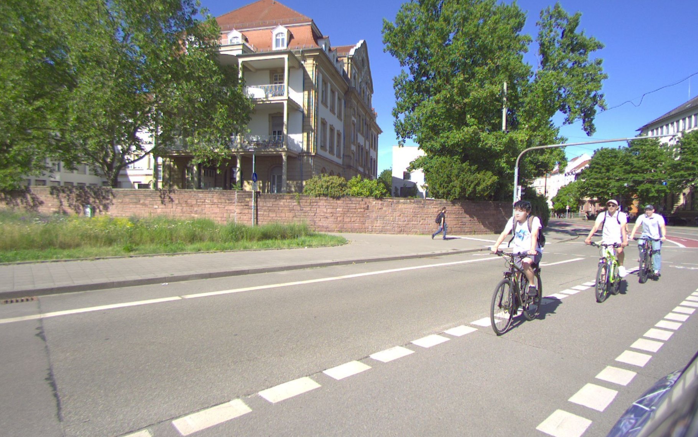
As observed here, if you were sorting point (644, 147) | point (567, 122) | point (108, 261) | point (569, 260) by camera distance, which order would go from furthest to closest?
point (644, 147)
point (567, 122)
point (569, 260)
point (108, 261)

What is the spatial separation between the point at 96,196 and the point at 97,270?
67.4 ft

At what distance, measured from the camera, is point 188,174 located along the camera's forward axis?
117 ft

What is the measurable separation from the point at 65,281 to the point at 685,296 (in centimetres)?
1200

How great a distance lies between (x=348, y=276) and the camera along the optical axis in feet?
30.8

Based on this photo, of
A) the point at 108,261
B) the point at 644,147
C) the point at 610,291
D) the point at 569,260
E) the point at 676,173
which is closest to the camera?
the point at 610,291

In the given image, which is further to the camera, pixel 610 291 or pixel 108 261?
pixel 108 261

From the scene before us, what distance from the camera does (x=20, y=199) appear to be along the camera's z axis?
2757 cm

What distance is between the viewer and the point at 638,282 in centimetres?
898

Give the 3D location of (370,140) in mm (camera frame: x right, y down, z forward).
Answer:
(3715, -12652, 64179)

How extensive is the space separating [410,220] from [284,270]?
15495 millimetres

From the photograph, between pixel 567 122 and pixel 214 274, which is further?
pixel 567 122

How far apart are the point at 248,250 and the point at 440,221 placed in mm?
12568

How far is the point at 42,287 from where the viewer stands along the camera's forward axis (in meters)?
6.87

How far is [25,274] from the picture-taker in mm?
7697

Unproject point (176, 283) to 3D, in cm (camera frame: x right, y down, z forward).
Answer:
(-369, 133, 808)

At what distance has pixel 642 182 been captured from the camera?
6890cm

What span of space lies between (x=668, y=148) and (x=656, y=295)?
76.1m

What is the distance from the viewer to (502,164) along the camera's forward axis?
25304 millimetres

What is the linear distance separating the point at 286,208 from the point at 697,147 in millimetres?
58410

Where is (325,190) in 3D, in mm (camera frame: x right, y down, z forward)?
(-1398, -1666, 23159)

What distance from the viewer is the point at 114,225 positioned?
41.2 feet

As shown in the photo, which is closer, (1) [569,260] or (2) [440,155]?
(1) [569,260]
